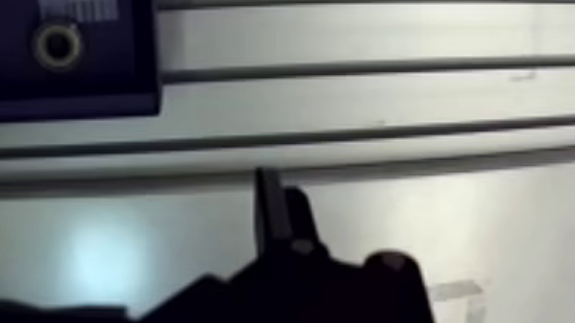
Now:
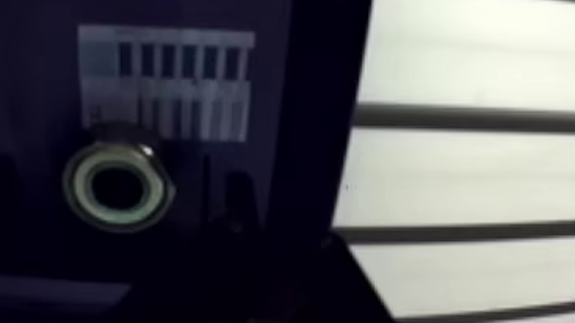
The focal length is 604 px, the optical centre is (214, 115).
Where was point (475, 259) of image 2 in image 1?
[274, 91]
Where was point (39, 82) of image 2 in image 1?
[20, 0]
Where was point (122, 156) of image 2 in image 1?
[59, 28]
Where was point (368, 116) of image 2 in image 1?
[182, 4]
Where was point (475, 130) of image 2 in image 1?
[245, 6]
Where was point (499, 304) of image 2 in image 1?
[306, 127]
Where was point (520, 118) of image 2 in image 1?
out of view
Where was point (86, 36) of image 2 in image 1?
out of view
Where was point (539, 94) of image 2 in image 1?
out of view
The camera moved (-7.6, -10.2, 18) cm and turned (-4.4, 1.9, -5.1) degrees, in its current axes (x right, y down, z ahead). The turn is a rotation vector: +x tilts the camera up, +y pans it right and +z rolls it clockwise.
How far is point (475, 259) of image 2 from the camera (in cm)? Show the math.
In image 1: (274, 91)
Lens distortion: too large to triangulate
Depth by eye ~ 22.1 cm
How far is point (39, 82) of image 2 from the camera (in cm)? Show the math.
In image 1: (20, 0)
Lens distortion: too large to triangulate
Depth by eye ~ 17.4 cm
